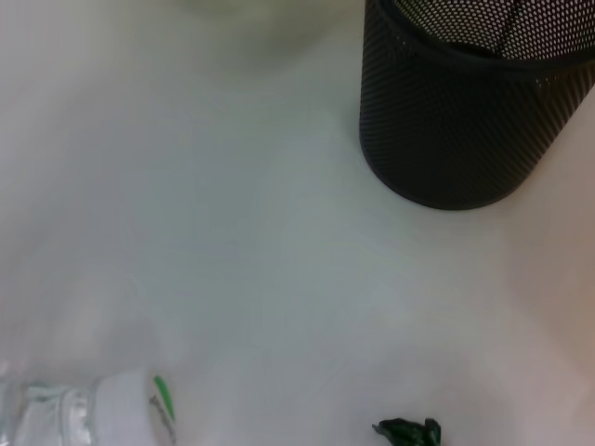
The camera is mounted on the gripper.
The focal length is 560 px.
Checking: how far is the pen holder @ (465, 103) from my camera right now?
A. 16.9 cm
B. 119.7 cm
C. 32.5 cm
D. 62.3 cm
A.
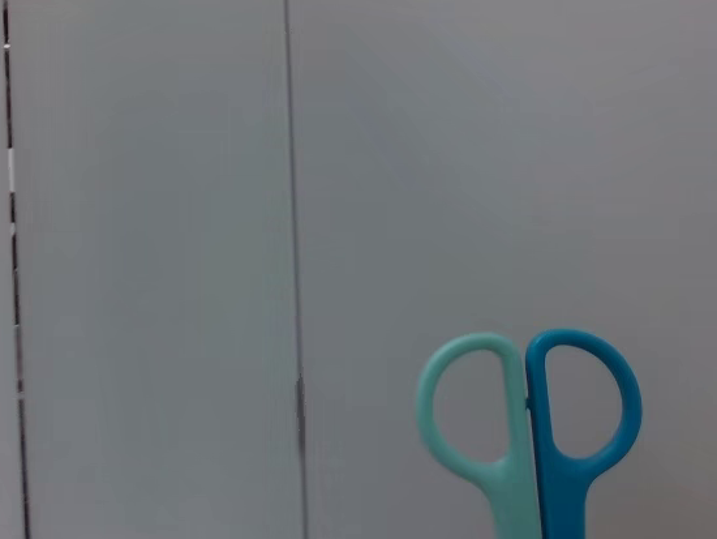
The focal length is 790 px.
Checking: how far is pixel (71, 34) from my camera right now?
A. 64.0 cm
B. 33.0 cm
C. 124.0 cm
A.
